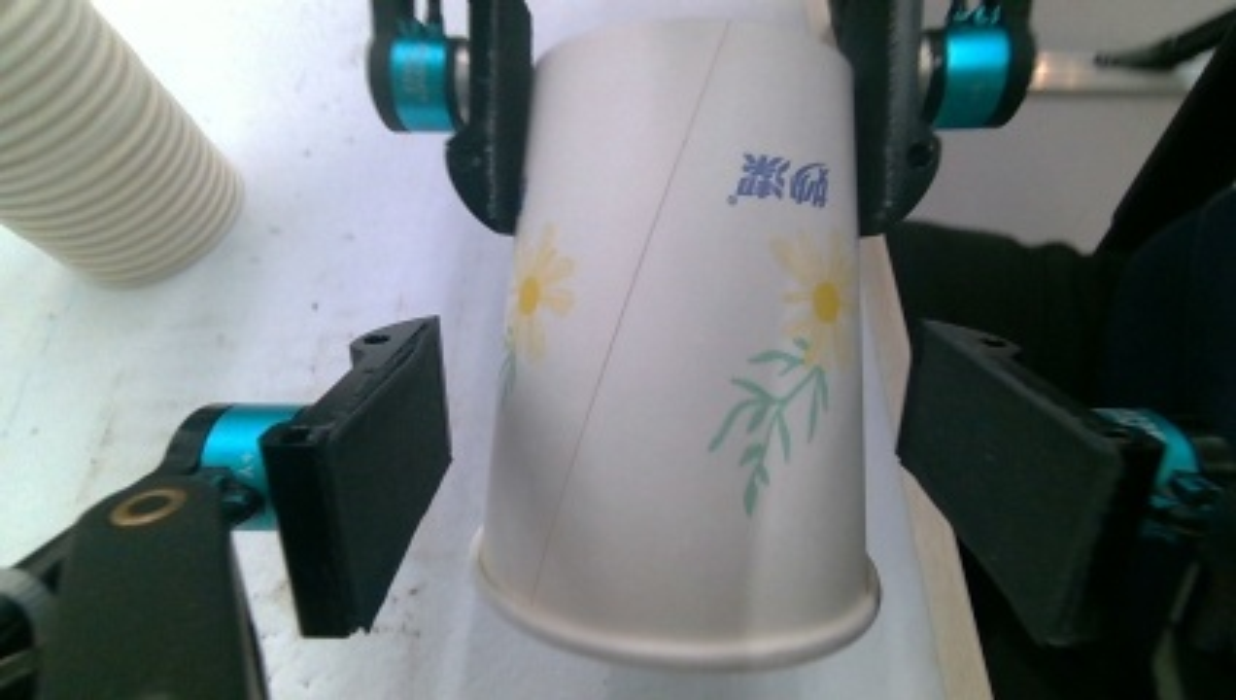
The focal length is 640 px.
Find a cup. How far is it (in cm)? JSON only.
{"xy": [671, 380], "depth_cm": 7.7}
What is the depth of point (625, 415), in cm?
7.8
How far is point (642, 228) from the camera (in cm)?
7.9
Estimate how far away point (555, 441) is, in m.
0.082
